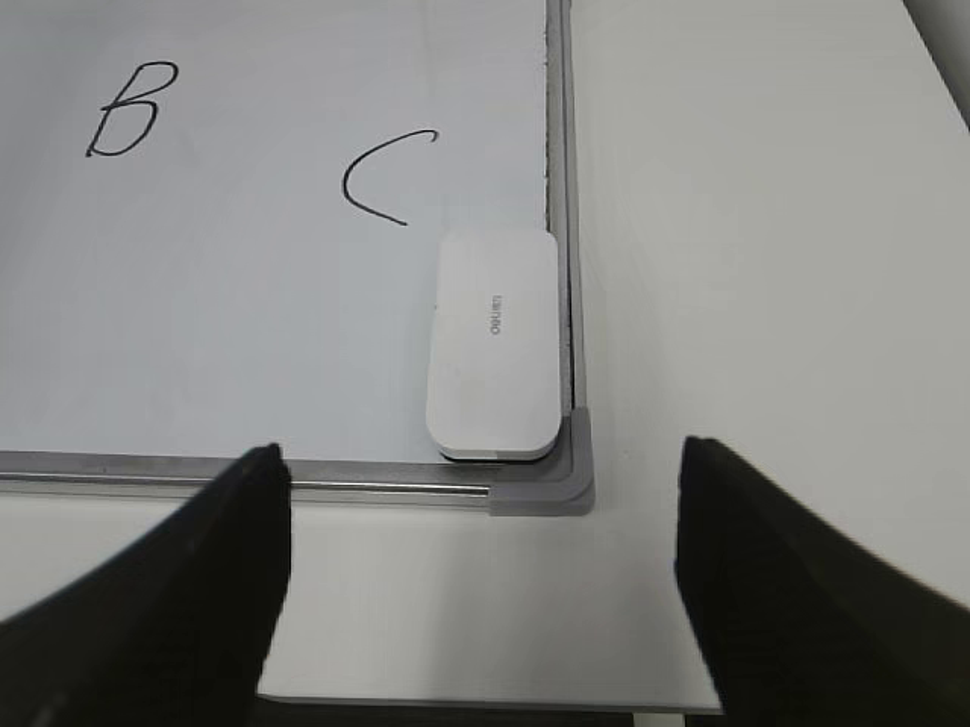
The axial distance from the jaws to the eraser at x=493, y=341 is 22.0cm.
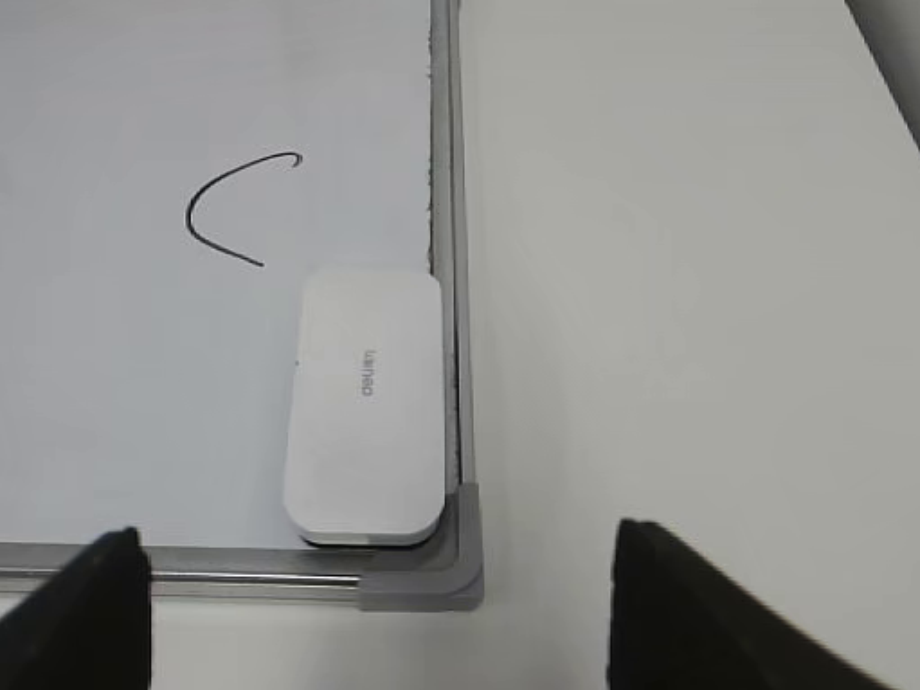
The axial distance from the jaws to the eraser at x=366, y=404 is 22.1cm.
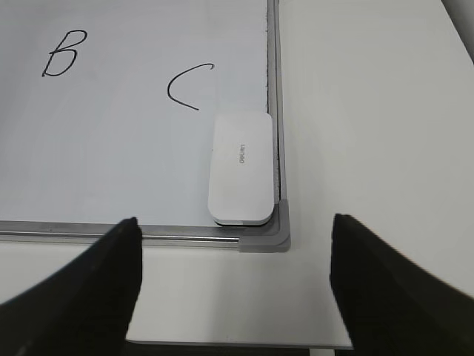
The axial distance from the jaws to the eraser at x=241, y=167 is 21.9cm.
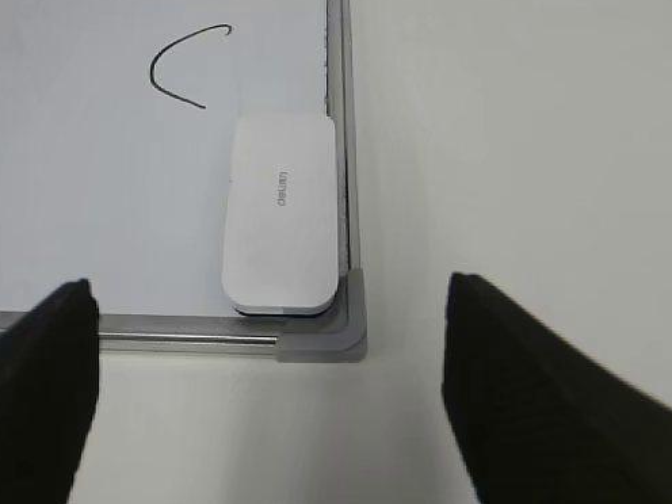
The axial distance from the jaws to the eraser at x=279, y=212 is 22.6cm.
